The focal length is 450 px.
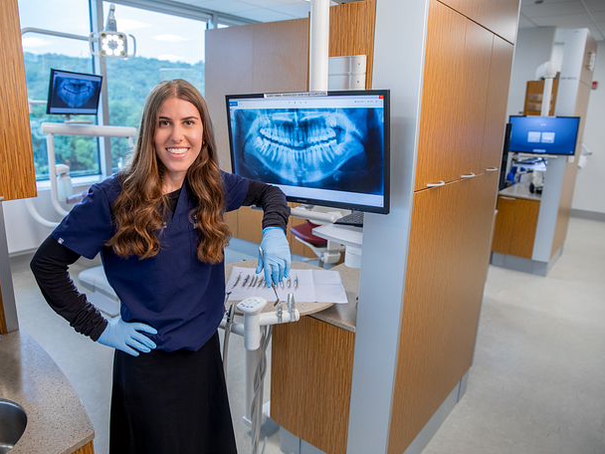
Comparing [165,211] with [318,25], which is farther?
[318,25]

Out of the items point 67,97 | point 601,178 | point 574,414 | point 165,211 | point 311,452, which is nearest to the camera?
point 165,211

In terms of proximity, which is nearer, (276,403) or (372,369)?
(372,369)

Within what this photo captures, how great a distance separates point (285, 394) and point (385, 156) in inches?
45.2

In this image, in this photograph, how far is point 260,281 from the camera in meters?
1.70

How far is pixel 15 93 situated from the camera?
1063 millimetres

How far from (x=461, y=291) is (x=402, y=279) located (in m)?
0.75

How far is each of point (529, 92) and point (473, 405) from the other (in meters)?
4.23

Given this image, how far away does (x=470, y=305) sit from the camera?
228 centimetres

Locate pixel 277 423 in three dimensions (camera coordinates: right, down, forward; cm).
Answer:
(-12, 90, 203)

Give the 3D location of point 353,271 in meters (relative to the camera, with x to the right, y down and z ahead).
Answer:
(0.24, 0.20, 2.06)

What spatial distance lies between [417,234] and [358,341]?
44 centimetres

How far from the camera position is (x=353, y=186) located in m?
1.42

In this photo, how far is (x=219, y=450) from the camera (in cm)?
139

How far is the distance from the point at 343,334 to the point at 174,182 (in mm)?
855

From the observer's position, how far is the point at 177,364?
124 cm

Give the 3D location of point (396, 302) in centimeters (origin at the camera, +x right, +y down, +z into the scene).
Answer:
(32, 25, 151)

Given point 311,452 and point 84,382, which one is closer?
point 311,452

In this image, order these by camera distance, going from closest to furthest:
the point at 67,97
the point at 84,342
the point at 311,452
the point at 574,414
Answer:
1. the point at 311,452
2. the point at 574,414
3. the point at 84,342
4. the point at 67,97

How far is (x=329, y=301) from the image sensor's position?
5.24ft

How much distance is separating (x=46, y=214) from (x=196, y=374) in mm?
3571

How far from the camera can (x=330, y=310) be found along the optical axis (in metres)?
1.74

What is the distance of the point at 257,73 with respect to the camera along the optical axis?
425 centimetres
